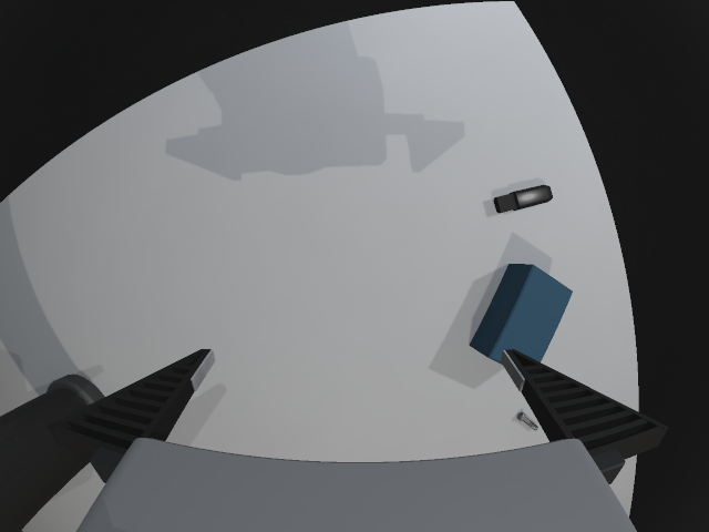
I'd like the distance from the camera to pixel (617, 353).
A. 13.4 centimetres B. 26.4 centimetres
B
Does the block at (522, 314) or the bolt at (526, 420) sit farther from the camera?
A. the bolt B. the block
A
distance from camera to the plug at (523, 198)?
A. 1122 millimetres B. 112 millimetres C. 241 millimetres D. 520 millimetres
C
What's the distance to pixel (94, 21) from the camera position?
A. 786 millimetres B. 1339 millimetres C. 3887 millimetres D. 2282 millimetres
A
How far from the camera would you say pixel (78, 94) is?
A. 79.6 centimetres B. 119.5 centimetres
A
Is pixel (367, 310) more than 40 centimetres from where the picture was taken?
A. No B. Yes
A
